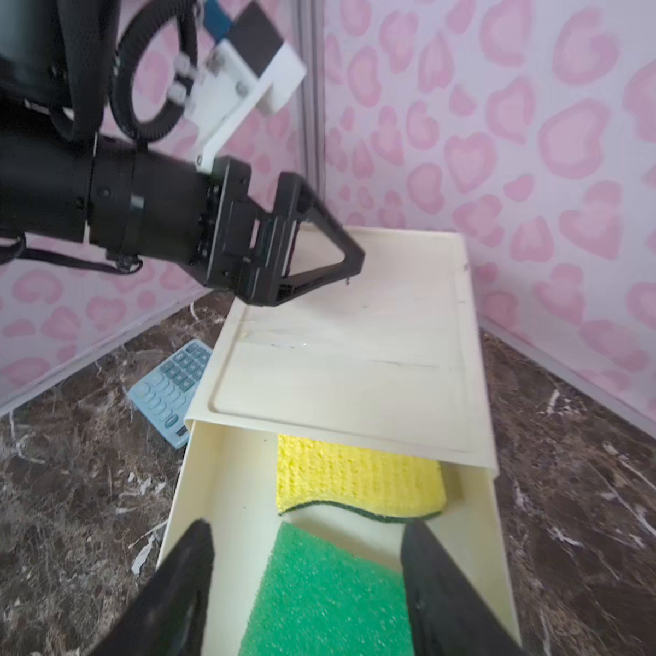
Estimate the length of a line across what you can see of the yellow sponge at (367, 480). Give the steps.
Physical size ≈ 11.0 cm
Edges: (276, 474), (444, 486)
Apparent size = √((444 - 276)² + (486 - 474)²) = 168 px
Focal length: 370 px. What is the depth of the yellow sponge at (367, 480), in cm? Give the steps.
Distance from the camera = focal length · physical size / apparent size = 370 · 11.0 / 168 = 24.2 cm
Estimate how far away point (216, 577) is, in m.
0.244
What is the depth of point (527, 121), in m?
0.415
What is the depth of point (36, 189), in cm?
16.5
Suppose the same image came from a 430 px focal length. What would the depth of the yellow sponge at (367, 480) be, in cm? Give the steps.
Distance from the camera = focal length · physical size / apparent size = 430 · 11.0 / 168 = 28.2 cm
